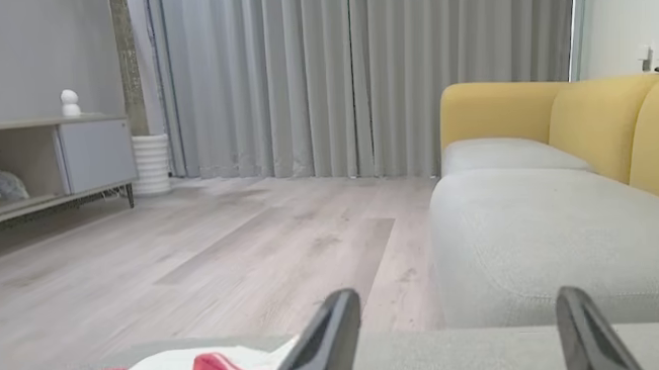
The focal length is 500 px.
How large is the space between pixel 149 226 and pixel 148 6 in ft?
6.50

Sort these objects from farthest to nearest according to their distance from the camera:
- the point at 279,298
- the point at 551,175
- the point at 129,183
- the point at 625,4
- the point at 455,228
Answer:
the point at 129,183
the point at 625,4
the point at 279,298
the point at 551,175
the point at 455,228

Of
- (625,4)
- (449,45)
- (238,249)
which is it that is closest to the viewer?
(238,249)

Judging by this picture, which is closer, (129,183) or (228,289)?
(228,289)

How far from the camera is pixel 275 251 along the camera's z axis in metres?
2.04

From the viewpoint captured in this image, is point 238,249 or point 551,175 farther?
point 238,249

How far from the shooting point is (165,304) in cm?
157.4

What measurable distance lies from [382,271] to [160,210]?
1.62 meters

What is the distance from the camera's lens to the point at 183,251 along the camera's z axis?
212.3 centimetres

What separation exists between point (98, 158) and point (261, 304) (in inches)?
62.55

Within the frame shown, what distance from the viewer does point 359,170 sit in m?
3.83

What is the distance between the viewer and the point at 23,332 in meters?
1.47

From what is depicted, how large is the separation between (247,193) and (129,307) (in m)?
1.79

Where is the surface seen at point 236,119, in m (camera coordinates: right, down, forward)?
(-0.638, -0.450, 3.945)

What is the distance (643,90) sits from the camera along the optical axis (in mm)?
1534

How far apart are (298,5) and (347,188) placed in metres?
1.34

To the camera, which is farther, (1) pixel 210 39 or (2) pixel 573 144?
(1) pixel 210 39

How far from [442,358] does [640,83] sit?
162.2 centimetres

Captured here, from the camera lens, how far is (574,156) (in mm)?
1988

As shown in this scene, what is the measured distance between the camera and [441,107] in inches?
117.26

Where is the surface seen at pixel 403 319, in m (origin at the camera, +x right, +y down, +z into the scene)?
(0.193, 0.366, 1.316)

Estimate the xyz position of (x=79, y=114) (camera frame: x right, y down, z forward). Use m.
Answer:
(-1.249, -0.339, 2.978)

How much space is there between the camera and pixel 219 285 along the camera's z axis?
5.620 feet
